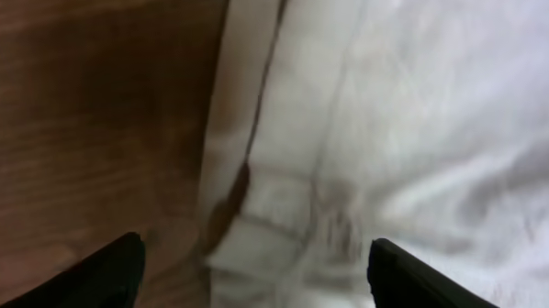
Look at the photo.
<question>Would the hand remain short of the pale beige garment at (x=399, y=156) following a 7 centimetres forward move along its axis? Return a boolean.</question>
<answer>False</answer>
<question>With depth held fixed, what translation aligns the gripper with the pale beige garment at (x=399, y=156)? Give it in centimetres.</question>
<answer>6.3 right, then 1.0 up</answer>
